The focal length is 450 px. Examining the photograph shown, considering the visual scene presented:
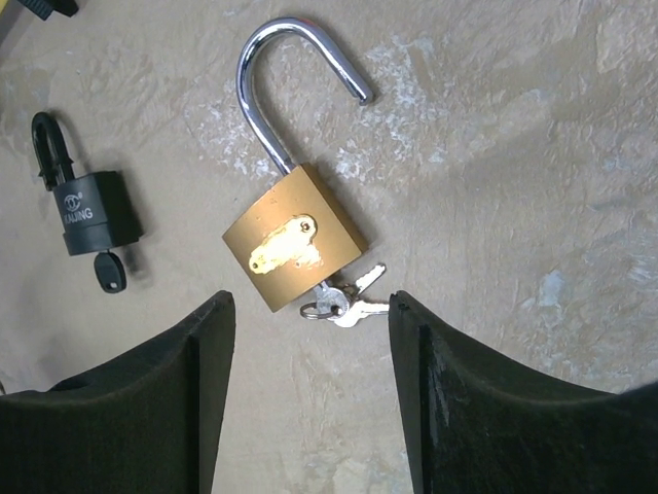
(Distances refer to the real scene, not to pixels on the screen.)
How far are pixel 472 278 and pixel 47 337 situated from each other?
395 millimetres

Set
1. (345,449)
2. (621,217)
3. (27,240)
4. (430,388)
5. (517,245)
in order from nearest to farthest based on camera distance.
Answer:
(430,388) → (621,217) → (517,245) → (345,449) → (27,240)

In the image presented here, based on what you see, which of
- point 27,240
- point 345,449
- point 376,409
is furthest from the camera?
point 27,240

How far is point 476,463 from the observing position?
0.070m

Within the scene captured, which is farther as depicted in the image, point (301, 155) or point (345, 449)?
point (345, 449)

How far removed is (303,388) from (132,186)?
0.167 m

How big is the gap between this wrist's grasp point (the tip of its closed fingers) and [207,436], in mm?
56

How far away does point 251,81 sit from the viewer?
21.1 cm

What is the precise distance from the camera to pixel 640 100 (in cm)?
14.9

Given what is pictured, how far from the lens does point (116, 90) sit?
0.265 meters

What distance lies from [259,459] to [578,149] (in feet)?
0.884

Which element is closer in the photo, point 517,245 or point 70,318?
point 517,245

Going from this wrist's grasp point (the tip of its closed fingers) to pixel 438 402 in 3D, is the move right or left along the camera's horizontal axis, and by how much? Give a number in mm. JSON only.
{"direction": "right", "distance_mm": 28}

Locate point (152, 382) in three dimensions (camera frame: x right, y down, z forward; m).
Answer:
(-0.030, 0.023, 0.075)

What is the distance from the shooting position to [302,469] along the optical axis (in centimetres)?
28.6

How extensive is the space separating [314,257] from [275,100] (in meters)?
0.078

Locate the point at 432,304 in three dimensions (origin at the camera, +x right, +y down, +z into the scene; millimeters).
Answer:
(47, 26, 207)

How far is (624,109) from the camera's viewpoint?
152mm

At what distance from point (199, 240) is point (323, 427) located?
13.5 centimetres

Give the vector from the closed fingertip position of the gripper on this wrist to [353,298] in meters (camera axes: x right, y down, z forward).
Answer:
(0.018, 0.008, 0.075)

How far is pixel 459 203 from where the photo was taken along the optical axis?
0.616 feet

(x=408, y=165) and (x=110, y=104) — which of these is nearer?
(x=408, y=165)

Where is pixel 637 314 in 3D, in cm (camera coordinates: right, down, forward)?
(11.5, 2.5, 16.8)

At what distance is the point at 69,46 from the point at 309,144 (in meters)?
0.182

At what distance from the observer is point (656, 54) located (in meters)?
0.144

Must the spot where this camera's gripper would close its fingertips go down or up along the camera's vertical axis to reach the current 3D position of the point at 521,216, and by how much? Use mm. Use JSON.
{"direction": "up", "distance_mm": 30}

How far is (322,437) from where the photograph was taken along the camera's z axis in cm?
26.9
